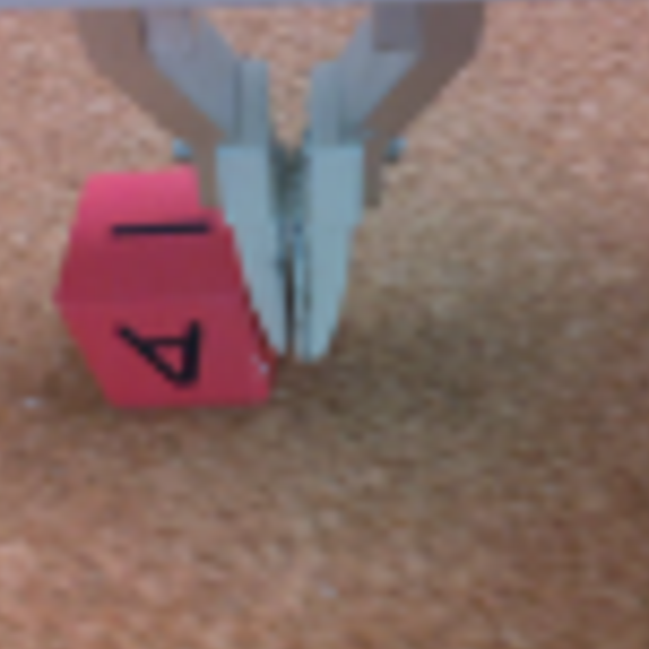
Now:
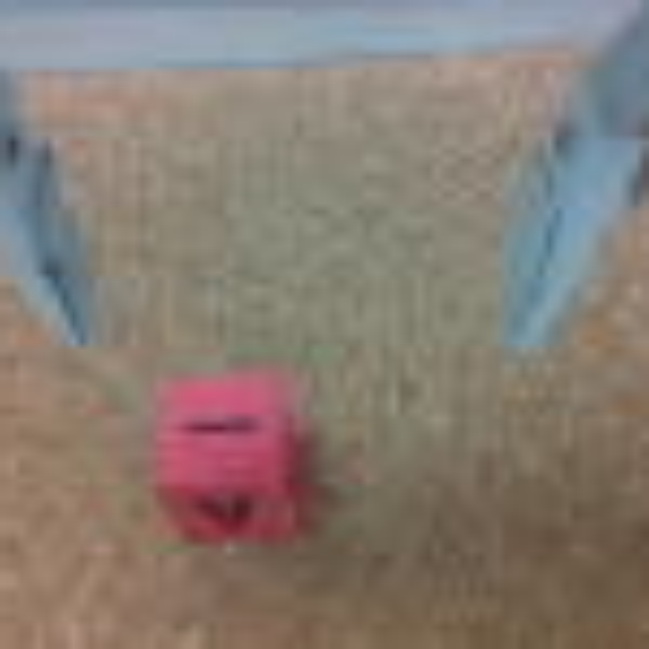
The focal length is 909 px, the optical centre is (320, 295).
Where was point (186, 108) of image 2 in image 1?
out of view
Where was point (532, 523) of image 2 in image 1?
[444, 372]
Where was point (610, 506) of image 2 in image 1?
[547, 352]
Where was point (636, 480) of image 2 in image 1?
[581, 321]
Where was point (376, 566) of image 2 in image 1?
[234, 426]
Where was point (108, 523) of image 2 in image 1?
out of view
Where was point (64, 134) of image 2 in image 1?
out of view
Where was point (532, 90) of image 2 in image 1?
out of view
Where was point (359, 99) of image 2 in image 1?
out of view
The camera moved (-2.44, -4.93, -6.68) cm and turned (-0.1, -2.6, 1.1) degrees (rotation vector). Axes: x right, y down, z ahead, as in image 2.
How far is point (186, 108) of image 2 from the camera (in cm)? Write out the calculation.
Same point in image 1: out of view, so can't triangulate
Estimated depth ~ 38.5 cm
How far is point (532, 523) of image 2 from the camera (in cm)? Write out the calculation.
Same point in image 1: (444, 372)
Lens distortion: small
Corrected for the turn = (444, 372) rotated by (0.1, 2.6, -1.1) degrees = (488, 368)
Shift in y = 368 - 523 = -155 px
Pixels from centre = 368 - 295 = 73 px
Depth = (focal length * move down - pixels from centre * move ahead) / shift = (909 * (-4.93) - 73 * (-6.68)) / (-155) = (-4481.37 - (-487.64)) / (-155) = -3993.73 / (-155) = 25.8 cm
